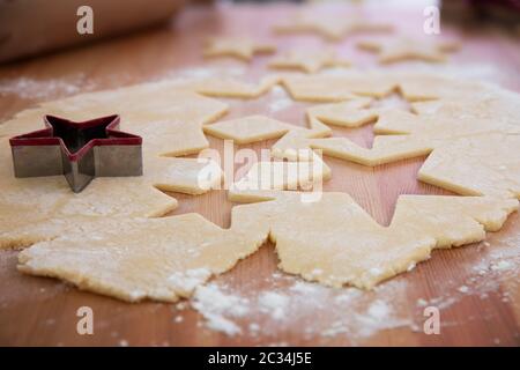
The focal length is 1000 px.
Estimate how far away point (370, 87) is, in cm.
74.8
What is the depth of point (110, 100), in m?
0.709
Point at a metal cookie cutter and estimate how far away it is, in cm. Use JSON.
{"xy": [78, 150], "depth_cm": 58.8}
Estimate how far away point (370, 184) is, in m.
0.585
